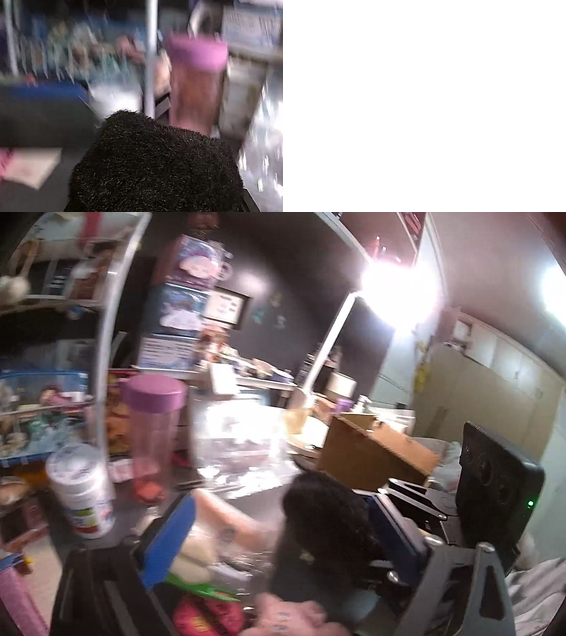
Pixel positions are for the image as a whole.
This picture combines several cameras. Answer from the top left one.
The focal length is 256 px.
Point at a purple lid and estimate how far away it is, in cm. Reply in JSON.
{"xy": [199, 52], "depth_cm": 26.5}
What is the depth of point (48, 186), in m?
0.307
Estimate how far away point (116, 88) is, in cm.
35.1
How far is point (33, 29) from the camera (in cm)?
43.8
